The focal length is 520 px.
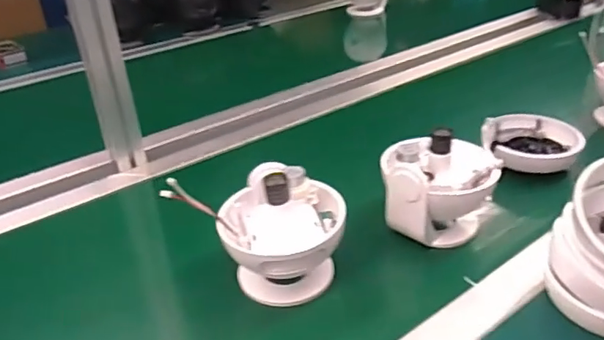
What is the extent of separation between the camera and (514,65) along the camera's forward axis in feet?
3.290

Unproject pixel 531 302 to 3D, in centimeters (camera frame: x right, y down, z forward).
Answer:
(20.7, 12.0, 47.3)

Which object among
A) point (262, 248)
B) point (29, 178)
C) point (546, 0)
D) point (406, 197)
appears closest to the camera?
point (262, 248)

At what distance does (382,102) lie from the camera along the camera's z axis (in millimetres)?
924

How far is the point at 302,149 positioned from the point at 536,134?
1.167 feet

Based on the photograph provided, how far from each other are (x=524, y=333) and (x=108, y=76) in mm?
556

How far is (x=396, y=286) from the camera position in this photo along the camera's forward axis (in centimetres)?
89.3

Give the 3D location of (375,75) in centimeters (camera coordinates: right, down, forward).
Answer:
(14.4, -18.5, 102.6)

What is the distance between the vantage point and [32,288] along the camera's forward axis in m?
0.810

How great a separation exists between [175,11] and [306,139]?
788 millimetres

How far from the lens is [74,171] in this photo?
782mm

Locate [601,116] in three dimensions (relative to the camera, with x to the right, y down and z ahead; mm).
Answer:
(452, -81, 790)

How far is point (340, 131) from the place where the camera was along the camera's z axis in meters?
0.888

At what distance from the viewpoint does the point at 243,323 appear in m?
0.891

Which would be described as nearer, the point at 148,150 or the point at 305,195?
the point at 305,195

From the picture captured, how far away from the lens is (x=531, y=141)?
0.697 meters

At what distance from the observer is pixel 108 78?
26.43 inches

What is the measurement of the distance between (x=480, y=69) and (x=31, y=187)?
789mm

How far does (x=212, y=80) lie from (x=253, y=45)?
0.175 m

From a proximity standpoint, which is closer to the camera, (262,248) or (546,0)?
(262,248)

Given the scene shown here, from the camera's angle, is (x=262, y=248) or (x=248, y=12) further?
(x=248, y=12)

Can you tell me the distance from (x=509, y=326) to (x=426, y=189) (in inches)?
5.60

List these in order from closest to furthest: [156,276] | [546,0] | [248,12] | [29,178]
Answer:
[29,178] < [156,276] < [546,0] < [248,12]
